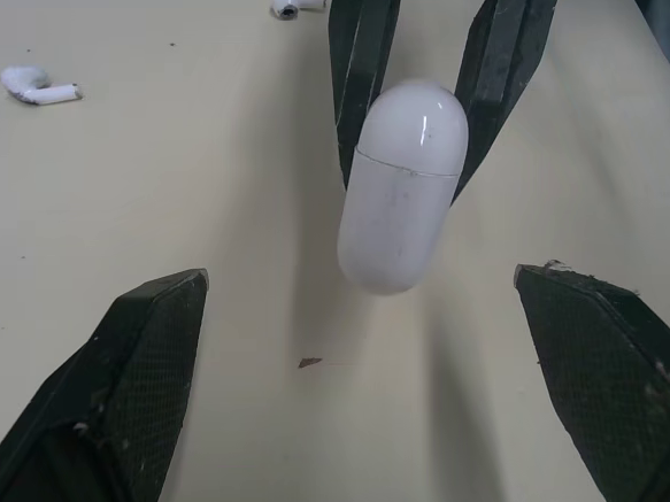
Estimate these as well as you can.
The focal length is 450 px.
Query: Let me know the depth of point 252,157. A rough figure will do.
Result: 177 mm.
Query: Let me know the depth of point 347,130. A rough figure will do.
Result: 103 mm.
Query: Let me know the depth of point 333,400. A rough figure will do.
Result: 125 mm.
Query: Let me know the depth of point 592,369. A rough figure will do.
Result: 73 mm.
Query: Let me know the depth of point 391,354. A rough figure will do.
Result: 134 mm.
